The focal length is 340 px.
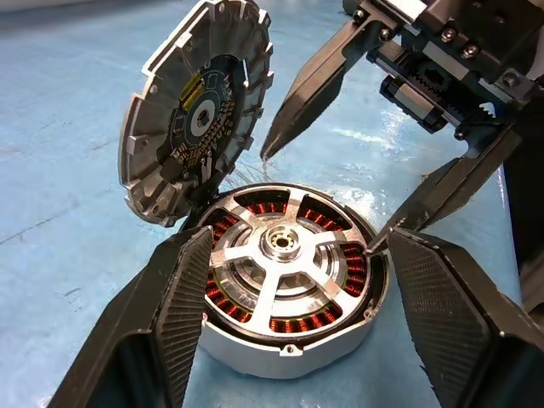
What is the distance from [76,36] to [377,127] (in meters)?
0.397

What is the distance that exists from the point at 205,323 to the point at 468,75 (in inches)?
5.22

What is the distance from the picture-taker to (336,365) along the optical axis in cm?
13.8

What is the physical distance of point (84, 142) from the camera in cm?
24.9

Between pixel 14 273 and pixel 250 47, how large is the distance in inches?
5.93

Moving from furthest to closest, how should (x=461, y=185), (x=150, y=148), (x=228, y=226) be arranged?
(x=228, y=226), (x=461, y=185), (x=150, y=148)

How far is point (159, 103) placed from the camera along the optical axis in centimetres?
9.6

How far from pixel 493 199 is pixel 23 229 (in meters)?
0.300

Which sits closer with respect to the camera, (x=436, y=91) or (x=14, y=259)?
(x=436, y=91)

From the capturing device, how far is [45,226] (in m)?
0.182

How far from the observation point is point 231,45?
116 millimetres

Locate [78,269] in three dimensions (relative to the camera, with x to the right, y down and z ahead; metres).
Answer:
(-0.096, 0.031, 0.163)

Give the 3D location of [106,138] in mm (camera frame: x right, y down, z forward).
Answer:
(-128, -51, 255)

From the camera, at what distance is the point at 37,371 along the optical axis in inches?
4.95

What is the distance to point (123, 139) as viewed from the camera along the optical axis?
0.092m

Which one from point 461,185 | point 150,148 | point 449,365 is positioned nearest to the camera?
point 449,365

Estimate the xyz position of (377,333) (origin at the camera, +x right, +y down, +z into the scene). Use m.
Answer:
(0.047, 0.058, 0.151)

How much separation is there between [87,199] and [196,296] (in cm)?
14.7

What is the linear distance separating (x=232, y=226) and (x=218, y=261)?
0.025m

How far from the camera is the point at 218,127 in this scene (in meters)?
0.143

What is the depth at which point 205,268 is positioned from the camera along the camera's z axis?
10.4 cm

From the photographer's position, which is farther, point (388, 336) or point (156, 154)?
point (388, 336)

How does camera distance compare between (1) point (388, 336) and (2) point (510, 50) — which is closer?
(2) point (510, 50)
